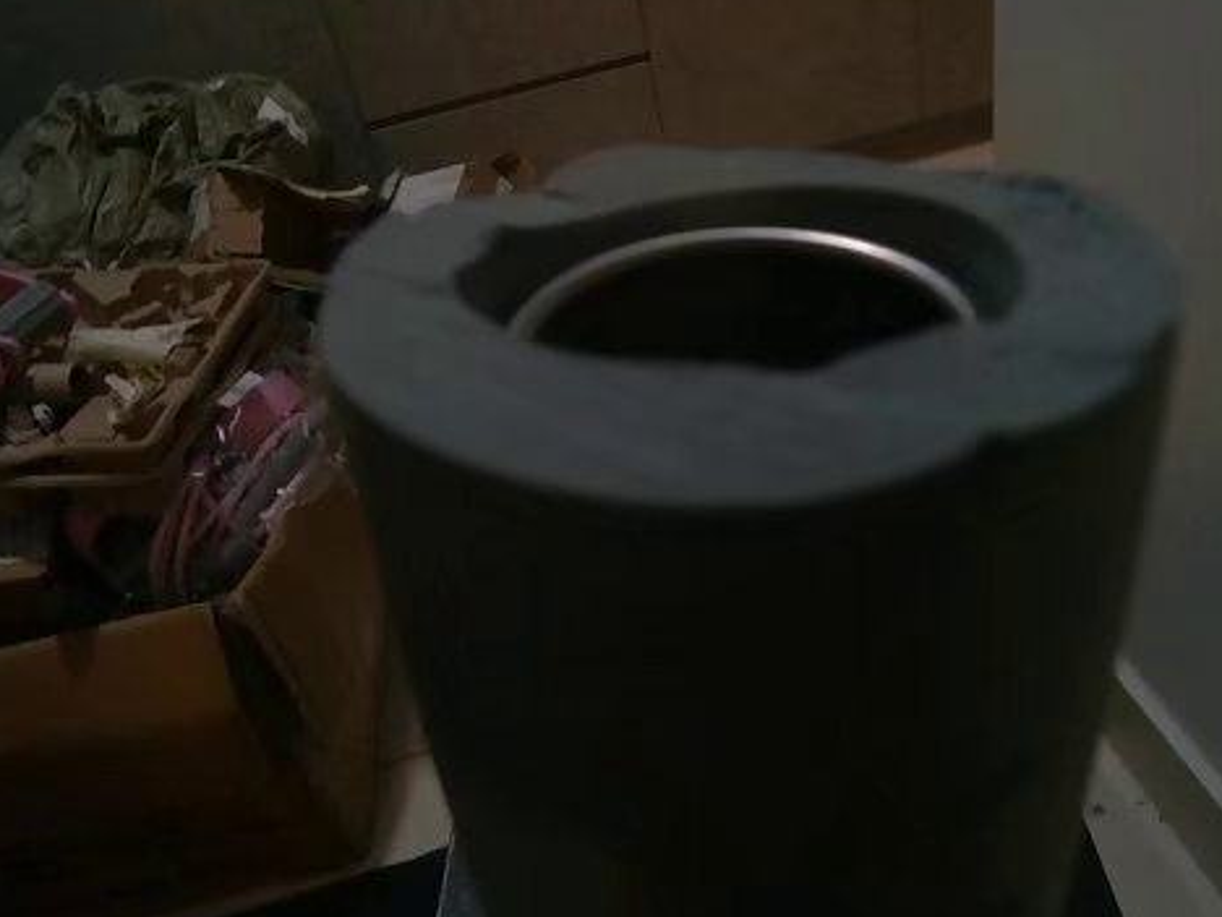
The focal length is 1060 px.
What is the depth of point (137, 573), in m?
0.818
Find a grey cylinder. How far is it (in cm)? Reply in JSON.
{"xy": [761, 549], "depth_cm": 5.2}
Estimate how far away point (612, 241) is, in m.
0.079
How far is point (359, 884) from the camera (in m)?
0.881
